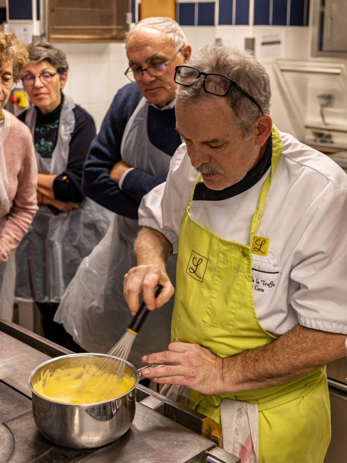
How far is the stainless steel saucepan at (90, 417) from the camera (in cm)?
108.3
